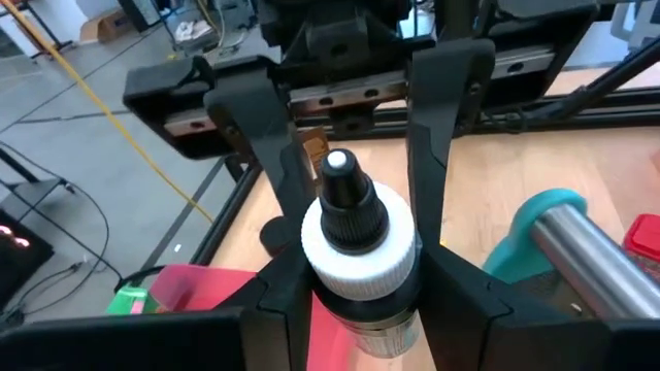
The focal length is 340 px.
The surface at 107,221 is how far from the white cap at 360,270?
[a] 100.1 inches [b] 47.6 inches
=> a
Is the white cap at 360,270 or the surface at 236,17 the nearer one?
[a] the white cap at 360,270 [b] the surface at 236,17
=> a
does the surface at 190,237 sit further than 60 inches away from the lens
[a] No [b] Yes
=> b
